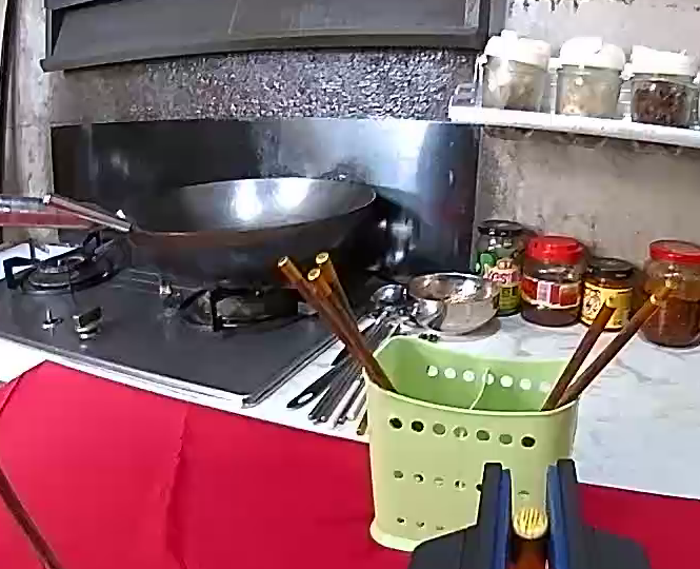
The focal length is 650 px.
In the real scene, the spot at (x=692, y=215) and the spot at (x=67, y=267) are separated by 38.9 in, point to point.
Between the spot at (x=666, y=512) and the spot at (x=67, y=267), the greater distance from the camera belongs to the spot at (x=67, y=267).
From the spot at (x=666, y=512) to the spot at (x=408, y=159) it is 25.6 in.
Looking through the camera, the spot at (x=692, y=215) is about 31.3 in away.
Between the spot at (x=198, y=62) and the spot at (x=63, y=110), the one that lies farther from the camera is the spot at (x=63, y=110).
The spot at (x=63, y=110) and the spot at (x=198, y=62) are 15.5 in apart.
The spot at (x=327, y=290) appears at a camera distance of 13.9 in.
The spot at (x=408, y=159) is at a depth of 37.8 in.
